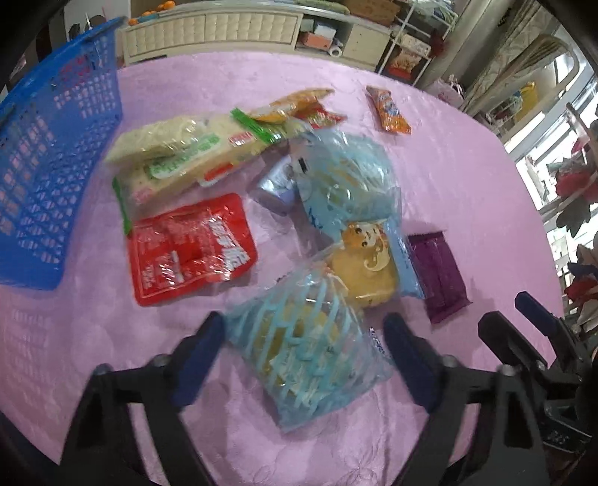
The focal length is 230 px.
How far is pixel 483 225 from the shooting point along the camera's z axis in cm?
21.1

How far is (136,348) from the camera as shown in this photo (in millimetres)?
99

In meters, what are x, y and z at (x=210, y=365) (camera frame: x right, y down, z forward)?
(-0.040, 0.050, 0.085)

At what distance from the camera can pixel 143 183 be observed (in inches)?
4.79

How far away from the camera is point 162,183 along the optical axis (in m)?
0.124

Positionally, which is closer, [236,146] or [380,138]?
[236,146]

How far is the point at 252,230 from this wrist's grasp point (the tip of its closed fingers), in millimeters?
58

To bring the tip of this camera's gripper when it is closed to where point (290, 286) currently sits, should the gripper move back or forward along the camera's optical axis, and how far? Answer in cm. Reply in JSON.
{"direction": "back", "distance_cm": 2.8}

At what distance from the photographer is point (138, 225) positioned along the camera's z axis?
0.123 meters

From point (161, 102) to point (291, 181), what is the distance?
0.190 metres

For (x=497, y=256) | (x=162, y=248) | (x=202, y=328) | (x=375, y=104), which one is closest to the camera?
(x=202, y=328)

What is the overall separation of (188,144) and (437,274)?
0.213m

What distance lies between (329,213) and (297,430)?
133 millimetres

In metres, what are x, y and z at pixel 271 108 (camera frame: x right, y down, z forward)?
(-0.028, -0.126, 0.175)

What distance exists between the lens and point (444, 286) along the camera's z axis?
0.160 metres

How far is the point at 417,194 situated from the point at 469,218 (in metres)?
0.082

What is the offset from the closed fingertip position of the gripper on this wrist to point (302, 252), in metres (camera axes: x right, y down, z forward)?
(0.000, -0.034, 0.014)

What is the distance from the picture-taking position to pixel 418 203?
18.9 centimetres

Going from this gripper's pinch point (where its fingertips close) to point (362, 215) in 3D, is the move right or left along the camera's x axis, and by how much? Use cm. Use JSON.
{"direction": "right", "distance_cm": 3.6}

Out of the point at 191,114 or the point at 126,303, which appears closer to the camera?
the point at 126,303

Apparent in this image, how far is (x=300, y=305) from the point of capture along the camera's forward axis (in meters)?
0.096

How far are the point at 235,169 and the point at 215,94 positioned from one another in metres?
0.130

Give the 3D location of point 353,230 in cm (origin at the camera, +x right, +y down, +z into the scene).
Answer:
(3.0, -1.2, 13.5)

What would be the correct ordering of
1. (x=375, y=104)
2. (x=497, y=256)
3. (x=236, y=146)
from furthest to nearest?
(x=375, y=104) > (x=497, y=256) > (x=236, y=146)

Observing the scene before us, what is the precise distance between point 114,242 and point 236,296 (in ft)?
0.314

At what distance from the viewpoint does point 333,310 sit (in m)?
0.095

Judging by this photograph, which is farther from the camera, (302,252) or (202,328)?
(302,252)
